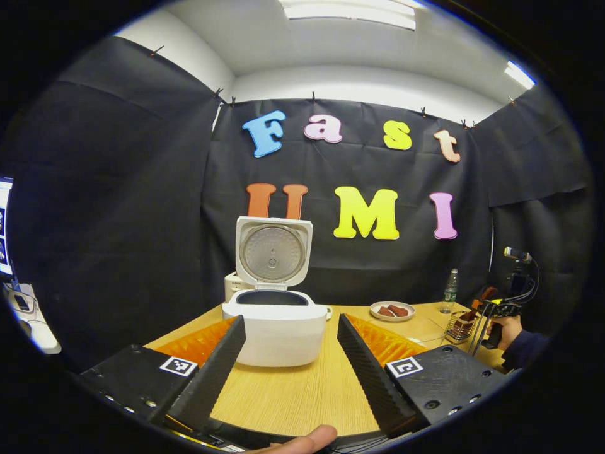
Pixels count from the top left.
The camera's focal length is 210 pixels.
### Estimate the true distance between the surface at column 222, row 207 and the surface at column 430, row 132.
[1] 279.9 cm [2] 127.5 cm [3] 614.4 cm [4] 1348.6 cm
2

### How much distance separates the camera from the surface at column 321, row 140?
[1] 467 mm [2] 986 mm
2

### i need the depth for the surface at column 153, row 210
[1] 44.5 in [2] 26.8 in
2

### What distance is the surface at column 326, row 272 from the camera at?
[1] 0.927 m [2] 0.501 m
1

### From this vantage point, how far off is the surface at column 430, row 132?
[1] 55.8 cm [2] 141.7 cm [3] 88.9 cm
3

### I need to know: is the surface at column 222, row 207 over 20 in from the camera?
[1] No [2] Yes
2

